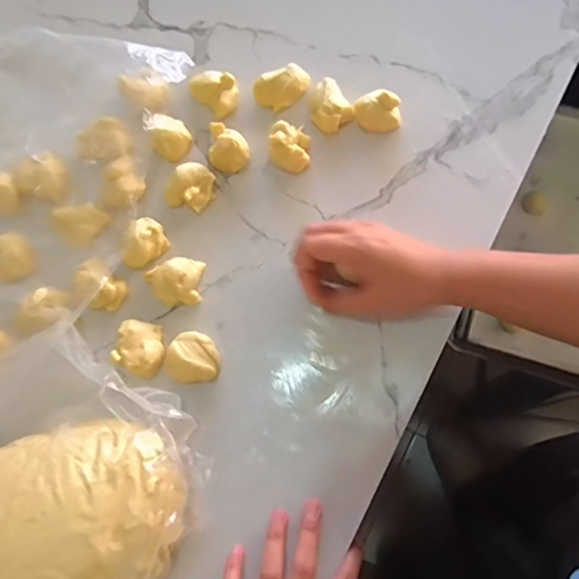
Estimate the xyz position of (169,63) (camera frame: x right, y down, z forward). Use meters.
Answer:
(-0.114, -0.215, 0.493)

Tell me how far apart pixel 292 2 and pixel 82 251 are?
0.324 meters

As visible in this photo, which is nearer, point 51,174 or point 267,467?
point 267,467

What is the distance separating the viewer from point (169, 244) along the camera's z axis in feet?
1.498

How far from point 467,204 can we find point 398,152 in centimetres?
7.8

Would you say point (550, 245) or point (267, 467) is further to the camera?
point (550, 245)

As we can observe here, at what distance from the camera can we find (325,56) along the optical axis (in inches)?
19.75

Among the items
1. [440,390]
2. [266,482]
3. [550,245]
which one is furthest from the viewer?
[440,390]

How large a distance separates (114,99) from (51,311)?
205mm

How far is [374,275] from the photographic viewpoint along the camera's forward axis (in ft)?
1.282

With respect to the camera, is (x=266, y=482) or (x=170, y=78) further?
(x=170, y=78)

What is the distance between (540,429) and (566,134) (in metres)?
0.601

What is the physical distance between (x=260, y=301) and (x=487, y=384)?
81.1 cm

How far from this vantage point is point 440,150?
1.535ft

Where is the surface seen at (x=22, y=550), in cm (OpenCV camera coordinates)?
(-17.3, 17.0, 34.9)

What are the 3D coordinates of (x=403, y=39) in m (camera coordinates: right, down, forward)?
(0.114, -0.250, 0.509)

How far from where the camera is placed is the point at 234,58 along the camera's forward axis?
1.659ft

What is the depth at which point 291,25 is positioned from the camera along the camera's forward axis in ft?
1.683

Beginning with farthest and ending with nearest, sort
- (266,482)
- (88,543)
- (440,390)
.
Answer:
1. (440,390)
2. (266,482)
3. (88,543)

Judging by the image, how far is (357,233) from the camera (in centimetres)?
39.2

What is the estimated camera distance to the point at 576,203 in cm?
74.8

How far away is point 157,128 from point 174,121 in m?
0.024

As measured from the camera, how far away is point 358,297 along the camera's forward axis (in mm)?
410
